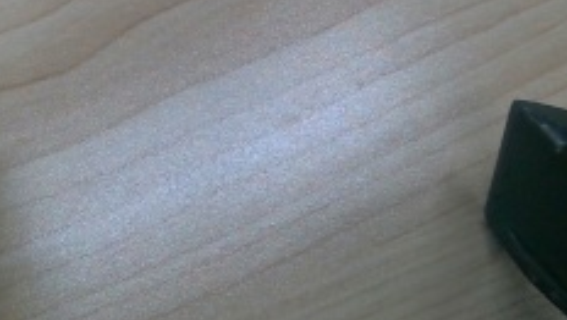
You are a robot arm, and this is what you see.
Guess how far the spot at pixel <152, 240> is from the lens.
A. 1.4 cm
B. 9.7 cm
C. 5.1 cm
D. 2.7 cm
B.
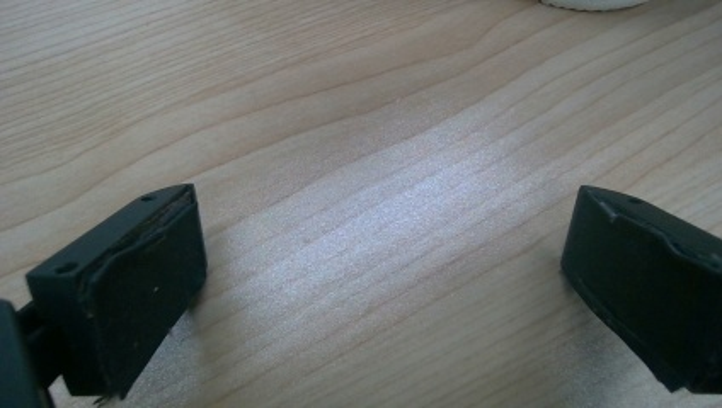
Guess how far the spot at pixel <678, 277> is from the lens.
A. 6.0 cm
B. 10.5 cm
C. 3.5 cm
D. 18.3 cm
A.
